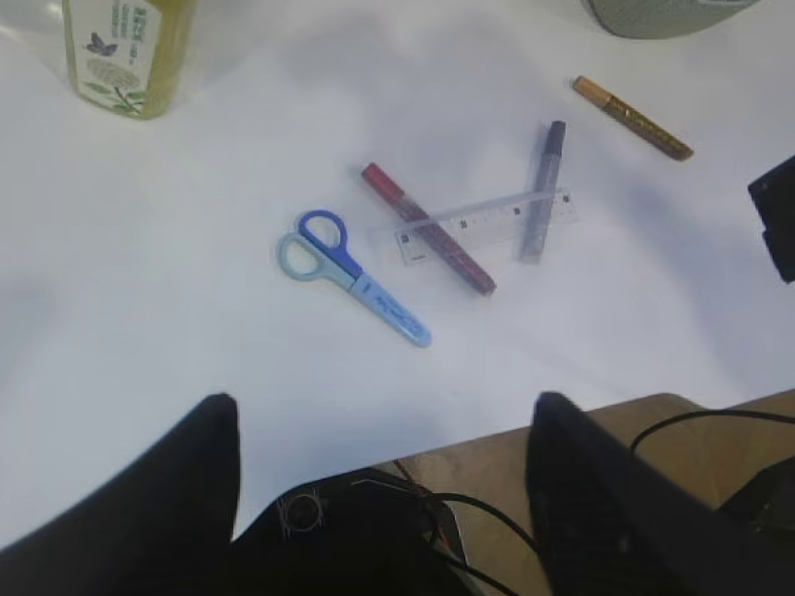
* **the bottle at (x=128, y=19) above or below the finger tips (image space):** Above.
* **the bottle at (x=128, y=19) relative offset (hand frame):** 4.8 inches left / 2.8 inches up / 9.3 inches forward.
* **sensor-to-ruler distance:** 19.5 inches.
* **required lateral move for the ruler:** Right.
